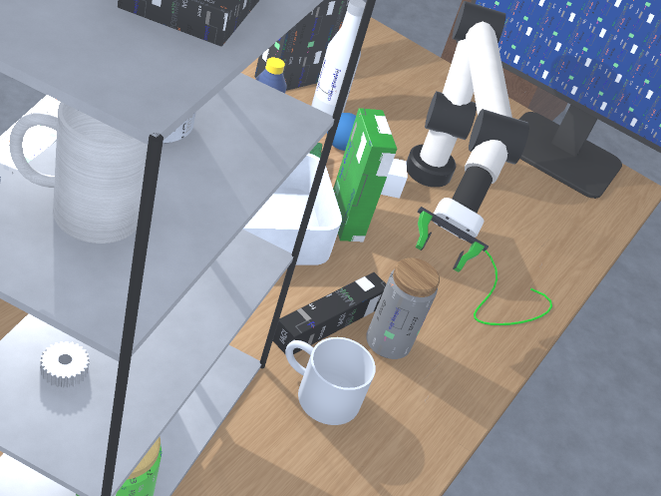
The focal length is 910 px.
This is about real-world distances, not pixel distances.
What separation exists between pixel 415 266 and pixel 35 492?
545mm

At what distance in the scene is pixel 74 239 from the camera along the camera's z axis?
2.432ft

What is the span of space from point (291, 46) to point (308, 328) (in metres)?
0.620

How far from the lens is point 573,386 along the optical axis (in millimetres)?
2203

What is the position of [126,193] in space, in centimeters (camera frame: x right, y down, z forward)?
(-16.0, -4.3, 71.8)

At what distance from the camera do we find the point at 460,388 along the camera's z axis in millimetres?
1286

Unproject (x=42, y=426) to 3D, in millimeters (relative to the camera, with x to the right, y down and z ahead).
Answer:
(-265, 164, 845)

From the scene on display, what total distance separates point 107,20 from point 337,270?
0.827 m

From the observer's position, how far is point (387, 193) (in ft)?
5.104

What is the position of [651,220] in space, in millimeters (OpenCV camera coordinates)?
(985, -86, 2790)

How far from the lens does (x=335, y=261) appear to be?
1411mm

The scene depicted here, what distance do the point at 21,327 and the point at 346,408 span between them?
43.1 cm

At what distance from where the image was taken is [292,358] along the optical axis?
1212 mm

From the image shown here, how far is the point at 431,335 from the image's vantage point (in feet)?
4.418

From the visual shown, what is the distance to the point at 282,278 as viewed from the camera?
1.358 metres

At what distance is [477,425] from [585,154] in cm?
75.4

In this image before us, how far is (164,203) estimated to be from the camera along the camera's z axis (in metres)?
0.797

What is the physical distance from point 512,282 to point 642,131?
429mm
